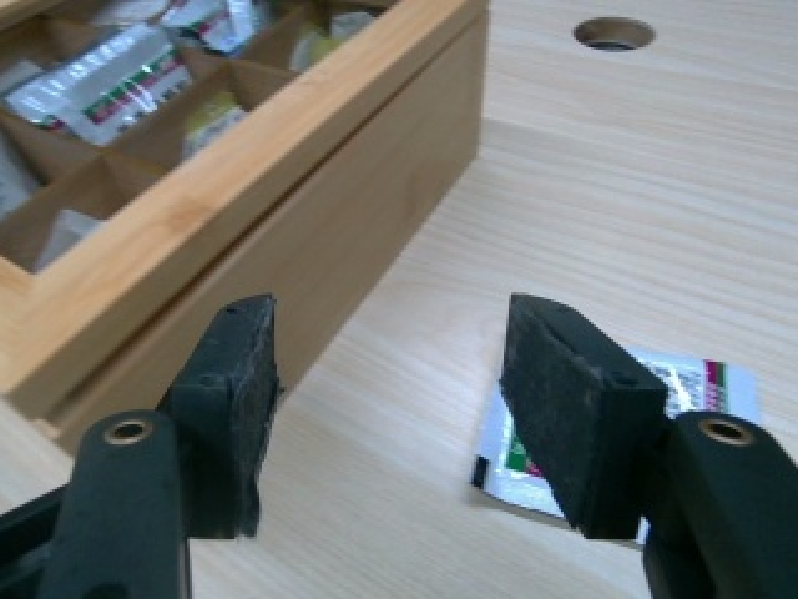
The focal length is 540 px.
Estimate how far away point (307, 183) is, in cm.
16.5
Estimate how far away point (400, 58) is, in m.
0.183
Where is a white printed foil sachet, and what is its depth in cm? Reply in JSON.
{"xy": [88, 98], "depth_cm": 20.6}
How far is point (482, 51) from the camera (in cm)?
24.0
